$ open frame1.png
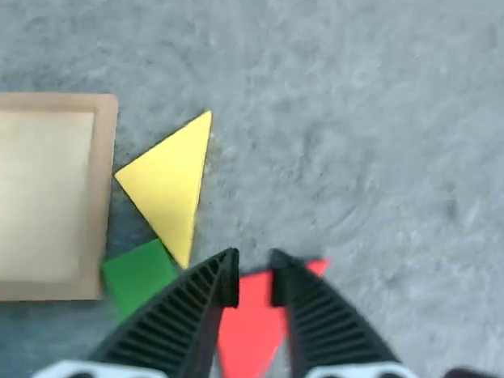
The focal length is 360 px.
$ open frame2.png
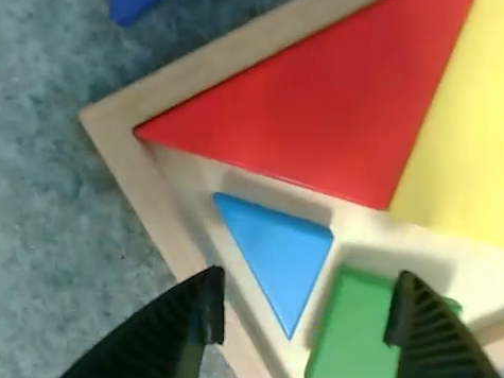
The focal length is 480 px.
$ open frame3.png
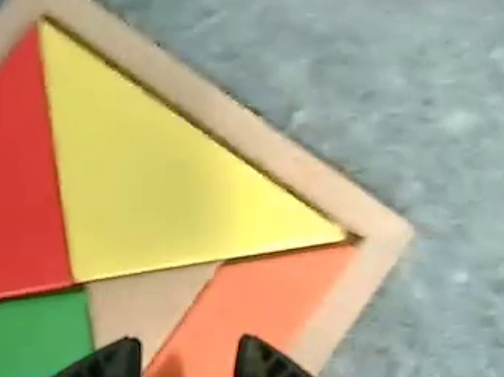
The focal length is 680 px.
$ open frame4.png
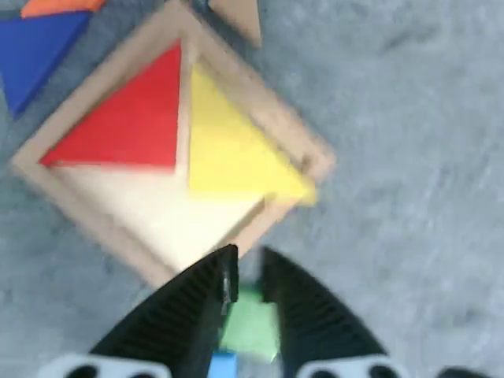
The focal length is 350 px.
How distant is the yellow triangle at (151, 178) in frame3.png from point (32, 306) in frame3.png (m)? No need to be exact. 0.04m
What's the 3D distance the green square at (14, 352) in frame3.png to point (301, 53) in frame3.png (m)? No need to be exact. 0.11m
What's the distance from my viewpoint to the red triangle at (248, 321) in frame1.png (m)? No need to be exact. 0.20m
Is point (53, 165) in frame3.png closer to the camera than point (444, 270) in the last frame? yes
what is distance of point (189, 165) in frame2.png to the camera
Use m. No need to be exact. 0.13m
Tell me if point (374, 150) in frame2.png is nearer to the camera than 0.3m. yes
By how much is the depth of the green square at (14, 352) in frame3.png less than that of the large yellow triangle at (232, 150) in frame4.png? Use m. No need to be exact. 0.03m
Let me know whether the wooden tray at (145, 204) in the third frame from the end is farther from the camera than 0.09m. yes
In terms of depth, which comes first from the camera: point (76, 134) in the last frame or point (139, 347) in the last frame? point (139, 347) in the last frame
